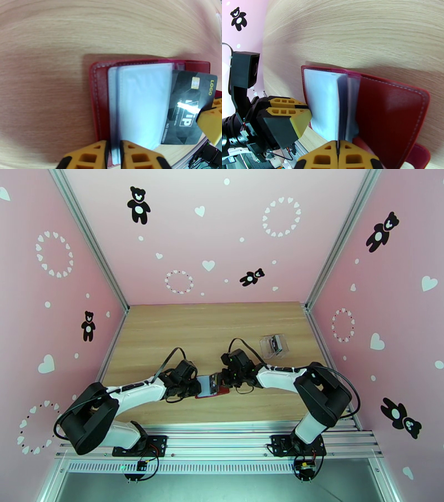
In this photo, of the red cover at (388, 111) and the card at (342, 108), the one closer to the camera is the red cover.
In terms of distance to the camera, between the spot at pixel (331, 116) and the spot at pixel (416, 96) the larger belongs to the spot at pixel (331, 116).
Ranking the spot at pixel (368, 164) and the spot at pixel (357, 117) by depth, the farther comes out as the spot at pixel (357, 117).
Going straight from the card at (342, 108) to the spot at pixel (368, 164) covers 63 mm.
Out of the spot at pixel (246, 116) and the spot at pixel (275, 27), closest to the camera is the spot at pixel (246, 116).
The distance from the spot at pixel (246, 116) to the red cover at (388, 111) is 165 mm.
